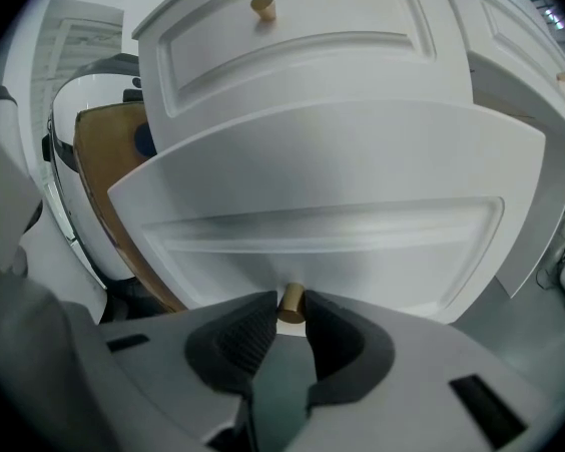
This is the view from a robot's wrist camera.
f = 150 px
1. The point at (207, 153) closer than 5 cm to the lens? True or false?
false
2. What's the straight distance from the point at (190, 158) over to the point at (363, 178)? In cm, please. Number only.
11.1
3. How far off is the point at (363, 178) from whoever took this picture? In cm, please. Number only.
6.8
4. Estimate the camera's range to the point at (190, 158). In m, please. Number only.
0.092
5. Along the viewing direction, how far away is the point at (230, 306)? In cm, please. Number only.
8.3
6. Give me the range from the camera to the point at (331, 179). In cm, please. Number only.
7.4
